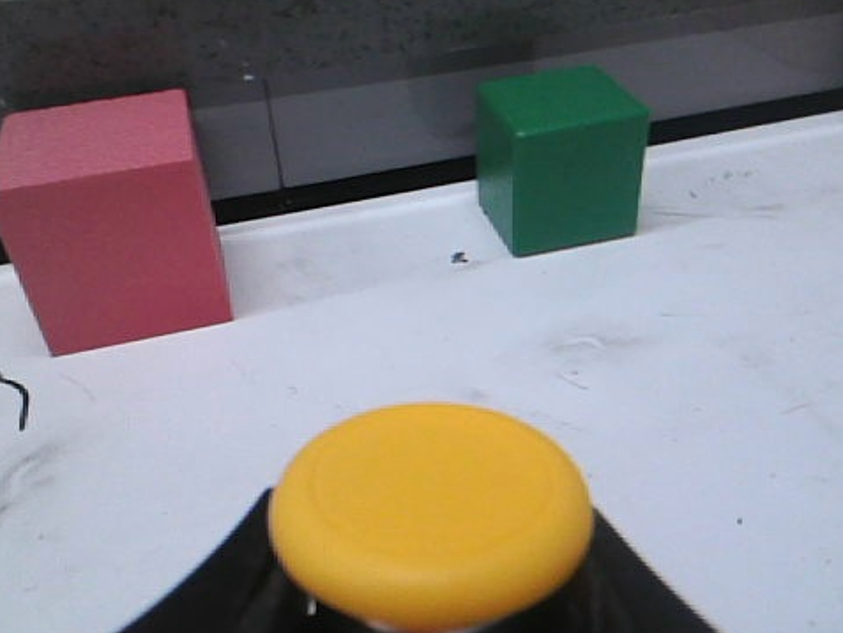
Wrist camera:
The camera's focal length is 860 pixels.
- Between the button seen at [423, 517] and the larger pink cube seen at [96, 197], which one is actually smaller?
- The button.
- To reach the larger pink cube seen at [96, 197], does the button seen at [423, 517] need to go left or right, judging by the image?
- Left.
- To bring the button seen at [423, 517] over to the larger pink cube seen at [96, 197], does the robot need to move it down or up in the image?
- Up.
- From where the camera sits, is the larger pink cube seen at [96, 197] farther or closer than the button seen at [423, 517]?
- Farther.
